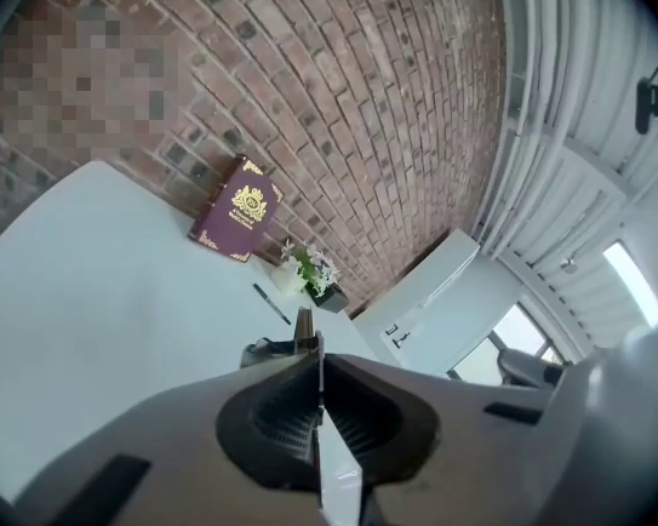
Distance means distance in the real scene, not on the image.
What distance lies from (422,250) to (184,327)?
1645mm

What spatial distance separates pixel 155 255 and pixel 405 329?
214.5 centimetres

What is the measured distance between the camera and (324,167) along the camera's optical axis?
1.721ft

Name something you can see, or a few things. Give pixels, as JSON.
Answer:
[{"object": "panel", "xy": [304, 321]}]

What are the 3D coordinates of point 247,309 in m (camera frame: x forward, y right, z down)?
(0.363, -0.173, 0.101)

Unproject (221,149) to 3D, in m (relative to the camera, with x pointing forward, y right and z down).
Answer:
(0.343, -0.248, -0.266)

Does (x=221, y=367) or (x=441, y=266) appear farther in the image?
(x=441, y=266)

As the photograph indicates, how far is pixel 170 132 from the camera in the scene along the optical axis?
10.00 inches

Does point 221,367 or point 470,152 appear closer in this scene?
point 221,367

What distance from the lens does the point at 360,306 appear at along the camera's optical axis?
158.1 cm

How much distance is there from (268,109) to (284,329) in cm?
52.9

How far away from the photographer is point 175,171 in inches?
12.28

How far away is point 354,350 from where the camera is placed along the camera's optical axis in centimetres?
71.8

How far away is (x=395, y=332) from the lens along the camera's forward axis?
1.906 meters

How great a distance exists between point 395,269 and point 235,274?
1290 mm

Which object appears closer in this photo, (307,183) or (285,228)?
(307,183)

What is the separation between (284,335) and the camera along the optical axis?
405mm

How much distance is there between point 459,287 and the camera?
7.303ft
